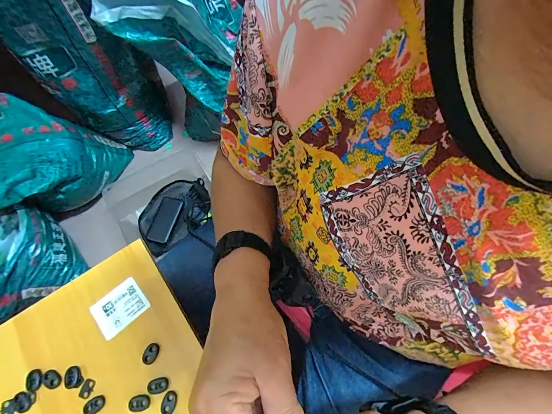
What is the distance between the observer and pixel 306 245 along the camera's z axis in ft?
0.88

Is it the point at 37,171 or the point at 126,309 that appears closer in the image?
the point at 126,309

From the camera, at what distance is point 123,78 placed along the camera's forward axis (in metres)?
0.87

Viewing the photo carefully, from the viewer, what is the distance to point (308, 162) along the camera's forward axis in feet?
0.75

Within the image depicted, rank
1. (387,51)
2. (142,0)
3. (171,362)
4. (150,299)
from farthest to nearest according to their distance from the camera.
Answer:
(142,0) > (150,299) > (171,362) > (387,51)

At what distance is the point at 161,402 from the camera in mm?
299

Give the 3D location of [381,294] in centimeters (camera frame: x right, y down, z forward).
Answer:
(9.0, 7.4, 23.7)

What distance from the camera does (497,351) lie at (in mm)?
197

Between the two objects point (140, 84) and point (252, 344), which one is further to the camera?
point (140, 84)

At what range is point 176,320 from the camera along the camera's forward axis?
0.33m

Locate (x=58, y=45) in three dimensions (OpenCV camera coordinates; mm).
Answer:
(-535, -397, 688)

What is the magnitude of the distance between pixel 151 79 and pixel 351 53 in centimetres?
102.3

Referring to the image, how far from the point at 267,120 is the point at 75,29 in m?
0.75

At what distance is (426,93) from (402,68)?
0.79 inches

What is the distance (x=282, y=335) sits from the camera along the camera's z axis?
202mm

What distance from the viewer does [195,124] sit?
1009 millimetres

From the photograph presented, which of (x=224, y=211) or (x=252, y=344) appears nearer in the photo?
(x=252, y=344)

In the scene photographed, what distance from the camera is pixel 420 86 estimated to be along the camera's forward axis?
0.16 meters

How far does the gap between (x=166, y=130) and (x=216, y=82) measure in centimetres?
35.6

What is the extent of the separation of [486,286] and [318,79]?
0.17 metres

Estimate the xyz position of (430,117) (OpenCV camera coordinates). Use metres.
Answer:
(0.088, -0.051, 0.160)

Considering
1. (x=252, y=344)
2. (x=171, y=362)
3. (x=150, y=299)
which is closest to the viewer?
(x=252, y=344)

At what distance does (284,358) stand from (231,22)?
1.02 metres
